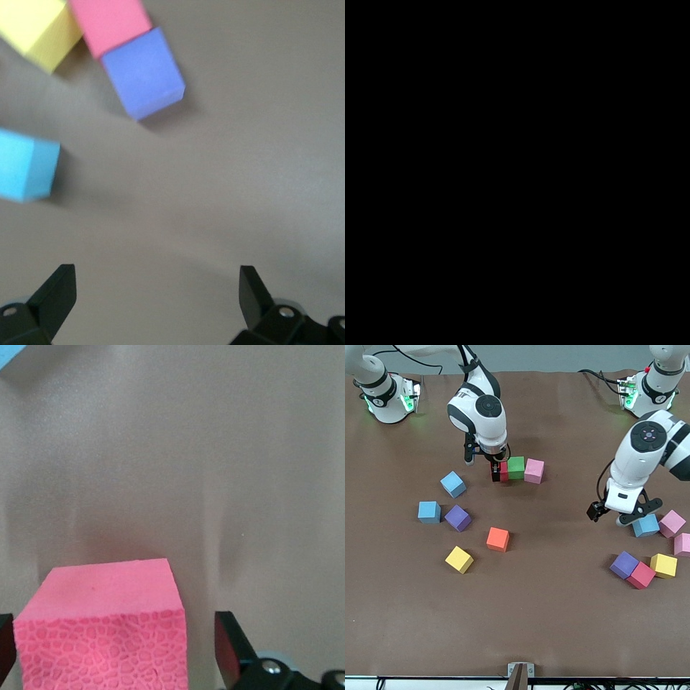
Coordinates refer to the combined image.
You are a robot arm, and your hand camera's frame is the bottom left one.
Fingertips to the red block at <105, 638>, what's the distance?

about 5.1 cm

